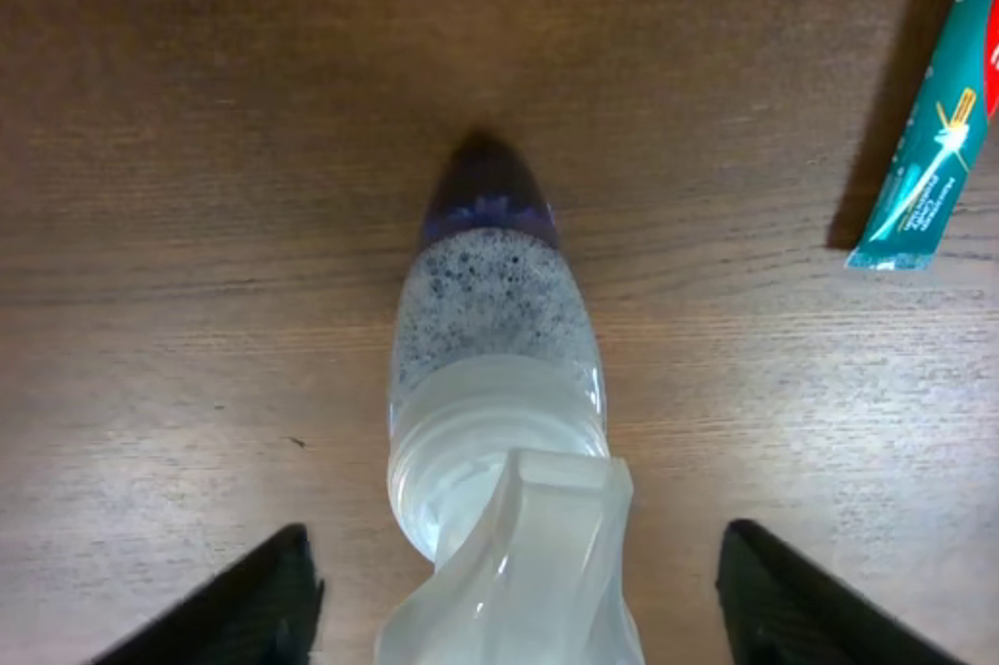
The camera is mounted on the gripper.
How far forward along the gripper's pointing direction does the toothpaste @ (994, 12) sit relative to the gripper's fingertips? Tell me briefly. 13.5 centimeters from the fingertips.
Could you work out how far sideways the hand must move to line up with the toothpaste @ (994, 12)? Tell me briefly. From here, 13.8 centimeters to the right.
How far above or below the gripper's pointing line does the toothpaste @ (994, 12) sit in the in-hand camera? Answer in a sentence. Move 7.7 centimeters up.
